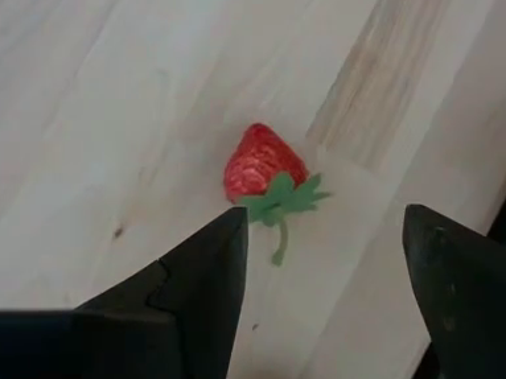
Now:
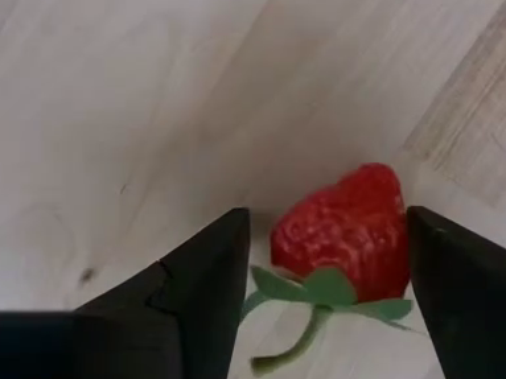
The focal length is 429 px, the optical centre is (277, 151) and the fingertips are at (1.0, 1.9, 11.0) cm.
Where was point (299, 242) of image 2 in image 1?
[243, 178]
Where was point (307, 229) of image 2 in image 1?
[246, 169]
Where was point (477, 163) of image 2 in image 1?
[353, 143]
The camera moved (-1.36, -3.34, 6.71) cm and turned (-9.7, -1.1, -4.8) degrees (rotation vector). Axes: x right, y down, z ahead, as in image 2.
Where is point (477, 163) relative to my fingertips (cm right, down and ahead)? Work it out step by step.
Same point in image 1: (353, 143)
Lens distortion: small
With the camera's turn undone = (353, 143) rotated by (9.7, 1.1, 4.8) degrees = (366, 76)
Parallax in x = 366 - 477 = -111 px
Pixels from centre = 366 - 277 = 89 px
Depth = (focal length * move right - pixels from centre * move ahead) / parallax = (429 * (-1.36) - 89 * 6.71) / (-111) = (-583.44 - 597.19) / (-111) = -1180.63 / (-111) = 10.6 cm
Right of the camera = (x - centre x) * depth / focal length = (477 - 277) * 10.6 / 429 = 4.9 cm
Down from the camera = (y - centre y) * depth / focal length = (163 - 151) * 10.6 / 429 = 0.3 cm
From the fingertips = (right, down, depth) - fingertips = (4.9, 0.3, 10.6) - (1.0, 1.9, 11.0) = (3.9, -1.6, -0.4) cm
Would the fingertips close on that exact spot? maybe
